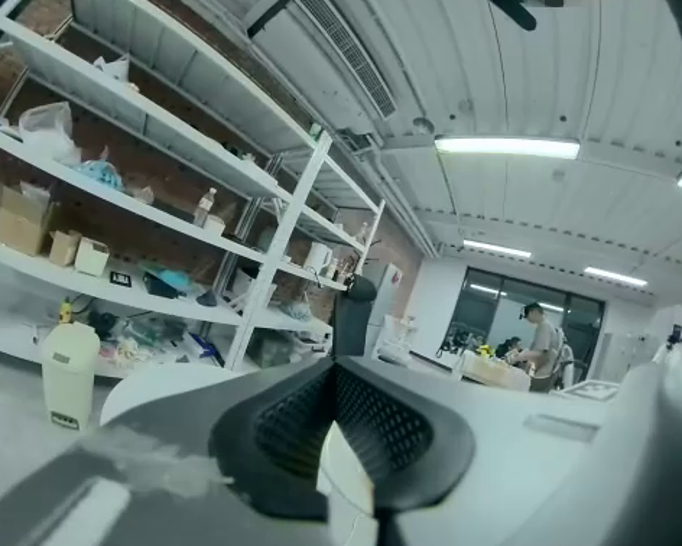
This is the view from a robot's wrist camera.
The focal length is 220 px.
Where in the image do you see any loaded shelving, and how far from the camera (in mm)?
(x=146, y=191), 867 millimetres
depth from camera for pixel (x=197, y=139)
759 millimetres from the camera.
